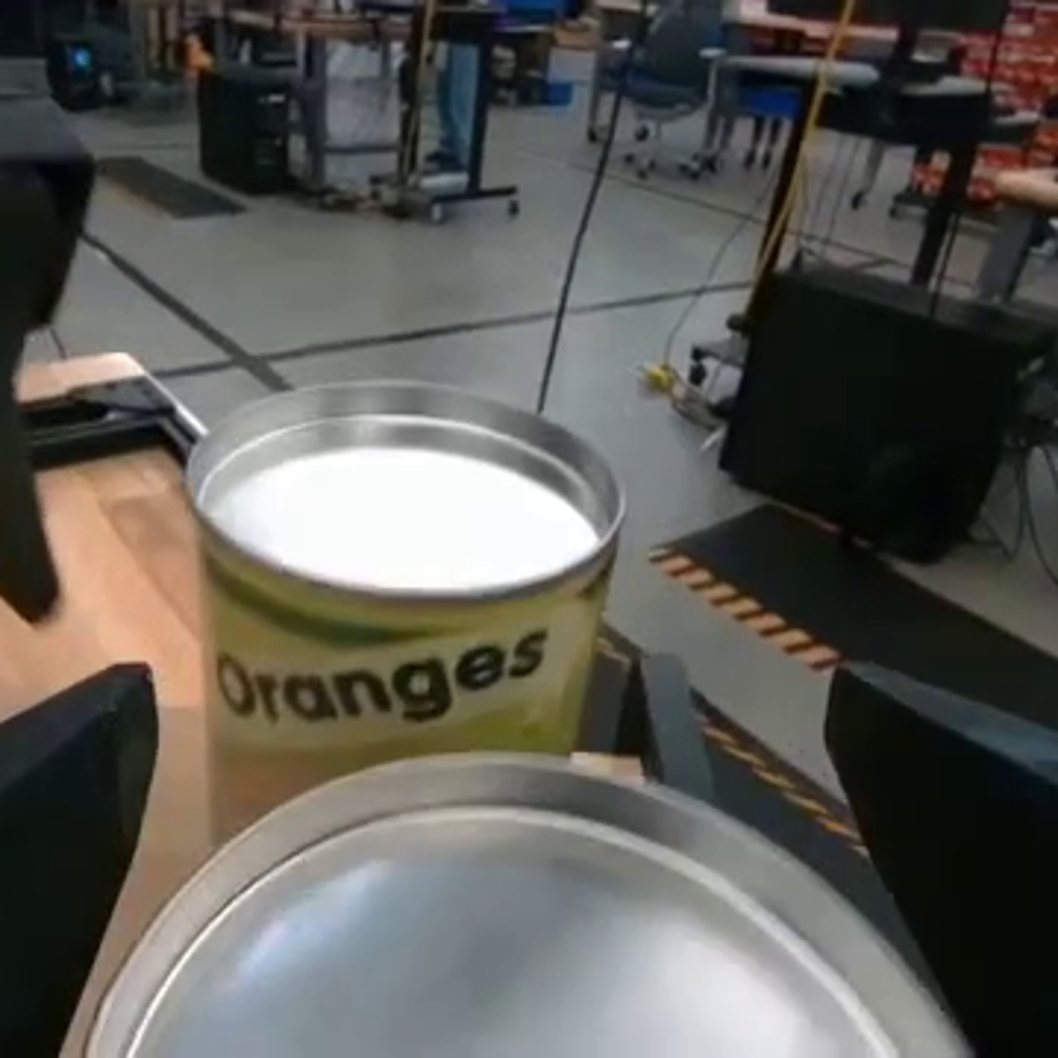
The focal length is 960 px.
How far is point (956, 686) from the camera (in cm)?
187.1
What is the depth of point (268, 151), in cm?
485.3
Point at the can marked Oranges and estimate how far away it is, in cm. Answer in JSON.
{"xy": [401, 601], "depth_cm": 12.3}
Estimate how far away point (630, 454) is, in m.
2.689
